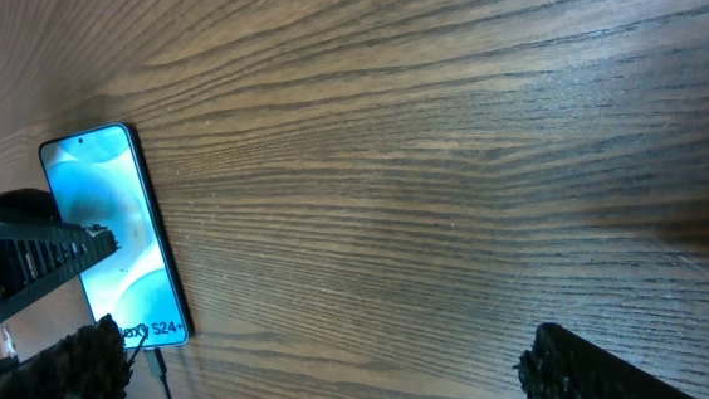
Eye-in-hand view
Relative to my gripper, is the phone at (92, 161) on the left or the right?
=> Left
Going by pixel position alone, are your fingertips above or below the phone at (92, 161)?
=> Below
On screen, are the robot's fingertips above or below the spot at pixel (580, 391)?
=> Above
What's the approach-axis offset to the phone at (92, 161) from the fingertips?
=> 18.4 cm
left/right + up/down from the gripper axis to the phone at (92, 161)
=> Left: 16.5 cm, then down: 2.3 cm
